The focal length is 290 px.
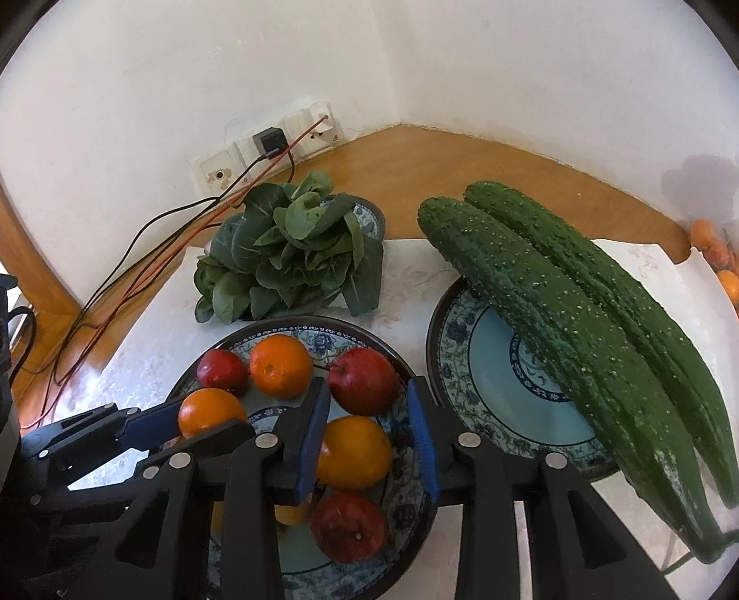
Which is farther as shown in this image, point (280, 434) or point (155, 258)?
point (155, 258)

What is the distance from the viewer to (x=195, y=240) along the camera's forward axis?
368mm

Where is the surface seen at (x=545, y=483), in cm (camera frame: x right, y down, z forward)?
(4.6, 4.7, 5.5)

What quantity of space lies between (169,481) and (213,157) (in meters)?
0.498

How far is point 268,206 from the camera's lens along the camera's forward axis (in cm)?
17.3

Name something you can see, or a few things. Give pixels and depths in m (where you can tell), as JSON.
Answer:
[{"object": "red apple", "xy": [365, 388], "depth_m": 0.118}, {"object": "dark patterned plate", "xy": [274, 327]}]

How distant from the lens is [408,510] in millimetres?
97

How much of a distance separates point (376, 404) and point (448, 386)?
0.040 meters

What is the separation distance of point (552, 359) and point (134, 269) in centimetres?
57.6

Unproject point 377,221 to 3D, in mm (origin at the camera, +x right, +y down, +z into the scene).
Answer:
(7, -66, 242)

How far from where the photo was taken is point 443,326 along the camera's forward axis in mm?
160

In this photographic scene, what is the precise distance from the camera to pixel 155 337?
0.237 metres

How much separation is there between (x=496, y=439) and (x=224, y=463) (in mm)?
111

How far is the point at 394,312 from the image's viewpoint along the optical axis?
19.4 cm

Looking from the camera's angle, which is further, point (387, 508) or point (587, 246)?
point (587, 246)

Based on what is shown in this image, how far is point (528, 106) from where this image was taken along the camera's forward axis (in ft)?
0.961

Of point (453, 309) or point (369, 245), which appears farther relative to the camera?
point (369, 245)

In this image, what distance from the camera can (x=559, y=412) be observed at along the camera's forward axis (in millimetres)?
115
